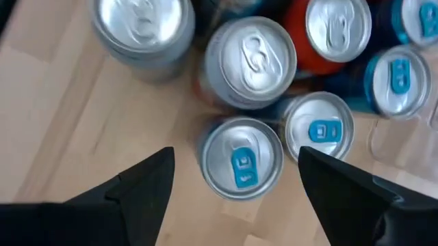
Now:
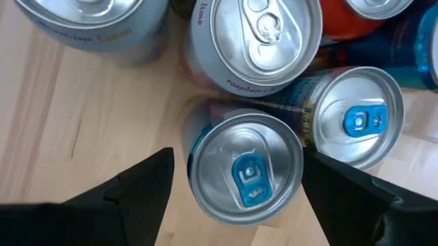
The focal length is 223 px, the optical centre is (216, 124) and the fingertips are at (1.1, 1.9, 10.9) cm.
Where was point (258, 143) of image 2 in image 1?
[250, 140]
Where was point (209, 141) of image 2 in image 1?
[215, 136]
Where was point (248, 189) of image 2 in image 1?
[241, 174]
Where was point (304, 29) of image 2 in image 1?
[284, 63]
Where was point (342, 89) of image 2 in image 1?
[307, 107]
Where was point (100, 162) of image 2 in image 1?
[116, 158]
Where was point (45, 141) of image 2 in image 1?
[74, 138]
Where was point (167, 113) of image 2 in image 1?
[176, 123]
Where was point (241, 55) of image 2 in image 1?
[238, 78]
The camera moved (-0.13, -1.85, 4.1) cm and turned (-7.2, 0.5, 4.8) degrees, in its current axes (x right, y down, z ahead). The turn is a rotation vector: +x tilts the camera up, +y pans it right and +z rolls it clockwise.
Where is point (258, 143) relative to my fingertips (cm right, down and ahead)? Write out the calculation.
In image 1: (250, 140)
Lens distortion: small
Without the rotation = (250, 140) rotated by (7.2, -0.5, -4.8) degrees = (248, 109)
Disparity in y = 109 - 143 = -34 px
Pixels from centre = 109 - 124 = -15 px
Depth = (focal length * move down - pixels from centre * move ahead) / disparity = (223 * (-1.85) - (-15) * 4.1) / (-34) = (-412.55 - (-61.5)) / (-34) = -351.05 / (-34) = 10.3 cm
Right of the camera = (x - centre x) * depth / focal length = (258 - 216) * 10.3 / 223 = 1.9 cm
Down from the camera = (y - centre y) * depth / focal length = (143 - 124) * 10.3 / 223 = 0.9 cm
From the fingertips = (right, down, depth) - fingertips = (1.9, 0.9, 10.3) - (1.1, 1.9, 10.9) = (0.8, -1.0, -0.6) cm
Between the fingers? maybe
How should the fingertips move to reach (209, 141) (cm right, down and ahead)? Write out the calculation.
In image 1: (215, 136)
Lens distortion: small
Without the rotation = (215, 136) rotated by (7.2, -0.5, -4.8) degrees = (213, 108)
Disparity in y = 108 - 141 = -33 px
Pixels from centre = 108 - 124 = -16 px
Depth = (focal length * move down - pixels from centre * move ahead) / disparity = (223 * (-1.85) - (-16) * 4.1) / (-33) = (-412.55 - (-65.6)) / (-33) = -346.95 / (-33) = 10.5 cm
Right of the camera = (x - centre x) * depth / focal length = (209 - 216) * 10.5 / 223 = -0.3 cm
Down from the camera = (y - centre y) * depth / focal length = (141 - 124) * 10.5 / 223 = 0.8 cm
From the fingertips = (right, down, depth) - fingertips = (-0.3, 0.8, 10.5) - (1.1, 1.9, 10.9) = (-1.4, -1.1, -0.4) cm
Between the fingers? maybe
